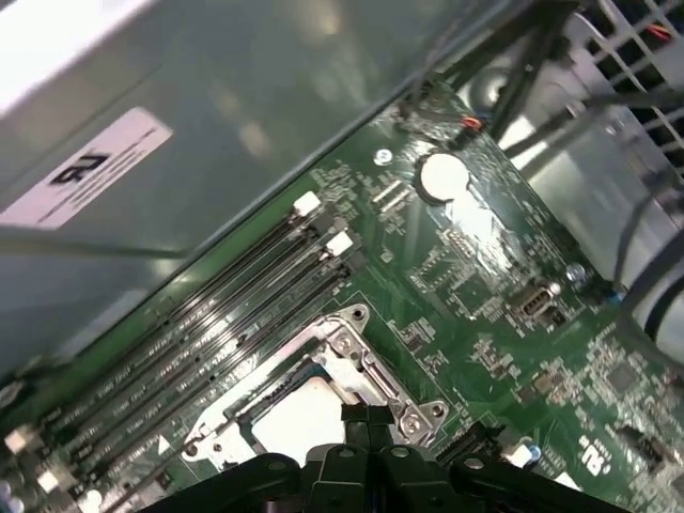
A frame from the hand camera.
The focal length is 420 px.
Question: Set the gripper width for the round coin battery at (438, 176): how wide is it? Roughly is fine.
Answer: 1in

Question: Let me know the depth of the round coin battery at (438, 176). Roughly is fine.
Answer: 7in

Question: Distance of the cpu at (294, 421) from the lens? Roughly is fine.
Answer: 7in

